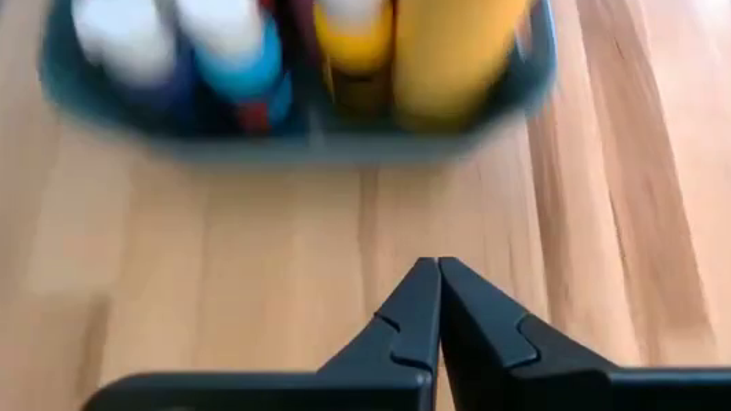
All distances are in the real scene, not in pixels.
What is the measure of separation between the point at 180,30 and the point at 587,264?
0.728ft

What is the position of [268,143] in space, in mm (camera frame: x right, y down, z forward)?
(-45, -29, 212)

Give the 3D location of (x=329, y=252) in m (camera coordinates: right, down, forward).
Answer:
(-0.019, 0.024, 0.237)

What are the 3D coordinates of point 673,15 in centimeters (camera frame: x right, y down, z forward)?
(20.8, -12.8, 27.9)

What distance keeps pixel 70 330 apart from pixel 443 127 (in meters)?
0.207

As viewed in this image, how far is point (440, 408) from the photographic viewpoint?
0.214 meters

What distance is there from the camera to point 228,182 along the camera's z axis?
0.814 ft

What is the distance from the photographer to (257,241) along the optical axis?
0.239 meters

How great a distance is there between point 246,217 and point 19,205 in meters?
0.118

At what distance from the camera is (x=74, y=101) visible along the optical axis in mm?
174

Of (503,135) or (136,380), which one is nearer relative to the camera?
(136,380)

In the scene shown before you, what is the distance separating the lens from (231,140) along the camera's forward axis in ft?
0.698

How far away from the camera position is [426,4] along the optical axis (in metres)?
0.155

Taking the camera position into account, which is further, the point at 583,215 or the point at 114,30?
the point at 583,215

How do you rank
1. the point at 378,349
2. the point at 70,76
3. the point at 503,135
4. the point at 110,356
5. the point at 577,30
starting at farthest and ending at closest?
1. the point at 577,30
2. the point at 503,135
3. the point at 110,356
4. the point at 70,76
5. the point at 378,349

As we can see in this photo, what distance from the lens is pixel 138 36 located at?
0.156 m

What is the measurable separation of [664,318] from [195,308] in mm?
243

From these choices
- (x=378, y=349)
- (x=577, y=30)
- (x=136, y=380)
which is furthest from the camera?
(x=577, y=30)

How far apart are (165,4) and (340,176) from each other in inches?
4.61

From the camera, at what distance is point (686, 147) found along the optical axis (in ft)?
0.825

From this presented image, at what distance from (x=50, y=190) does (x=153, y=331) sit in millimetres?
97

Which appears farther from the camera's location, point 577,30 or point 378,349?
point 577,30

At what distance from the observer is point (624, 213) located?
0.789 ft
